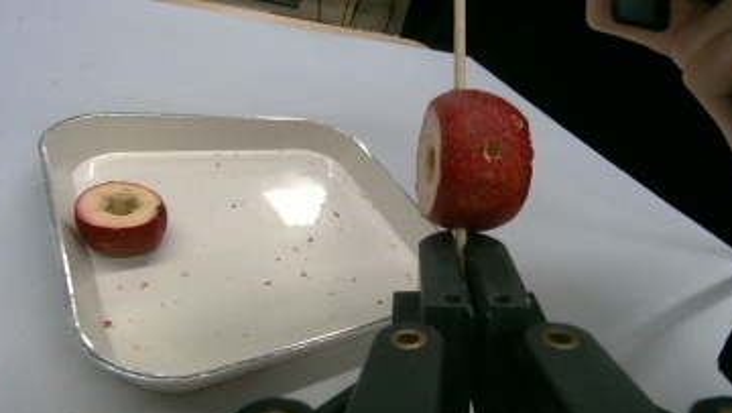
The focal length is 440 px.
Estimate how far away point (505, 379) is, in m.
0.076
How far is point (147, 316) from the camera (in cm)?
15.1
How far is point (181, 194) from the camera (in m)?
0.202
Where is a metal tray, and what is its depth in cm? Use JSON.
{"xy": [74, 275], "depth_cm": 13.8}
